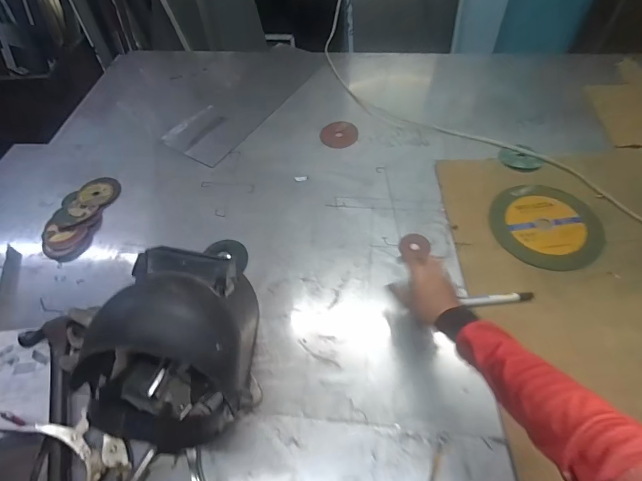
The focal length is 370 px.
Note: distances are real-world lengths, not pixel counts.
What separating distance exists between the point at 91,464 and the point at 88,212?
512mm

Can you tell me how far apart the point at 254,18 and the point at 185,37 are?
11.71 inches

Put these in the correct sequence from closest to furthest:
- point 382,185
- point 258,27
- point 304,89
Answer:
point 382,185 → point 304,89 → point 258,27

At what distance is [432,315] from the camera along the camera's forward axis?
1.711 feet

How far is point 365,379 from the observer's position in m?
0.60

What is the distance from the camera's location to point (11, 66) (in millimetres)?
1285

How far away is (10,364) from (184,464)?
1.242ft

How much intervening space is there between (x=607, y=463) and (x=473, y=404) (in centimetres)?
28.2

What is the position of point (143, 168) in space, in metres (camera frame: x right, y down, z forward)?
(-0.432, -0.176, 0.892)

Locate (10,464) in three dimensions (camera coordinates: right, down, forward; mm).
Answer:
(-466, 337, 549)

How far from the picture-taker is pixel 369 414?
0.57 metres

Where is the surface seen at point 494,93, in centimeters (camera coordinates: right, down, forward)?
(48.0, -40.7, 101.4)

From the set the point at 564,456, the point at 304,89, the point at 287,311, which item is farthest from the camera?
the point at 304,89

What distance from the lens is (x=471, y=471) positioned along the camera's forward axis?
52.2 centimetres

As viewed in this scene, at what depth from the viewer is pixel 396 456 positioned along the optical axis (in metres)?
0.54

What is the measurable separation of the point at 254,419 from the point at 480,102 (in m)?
0.96

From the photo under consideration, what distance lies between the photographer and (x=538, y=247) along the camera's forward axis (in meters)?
0.73

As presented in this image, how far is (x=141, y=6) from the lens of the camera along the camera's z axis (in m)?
1.44

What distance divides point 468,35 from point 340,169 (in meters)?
0.87

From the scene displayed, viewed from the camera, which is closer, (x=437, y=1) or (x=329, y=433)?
(x=329, y=433)

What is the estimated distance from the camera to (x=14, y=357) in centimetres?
65.0

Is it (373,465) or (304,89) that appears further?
(304,89)

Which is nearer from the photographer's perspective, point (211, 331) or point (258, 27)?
point (211, 331)
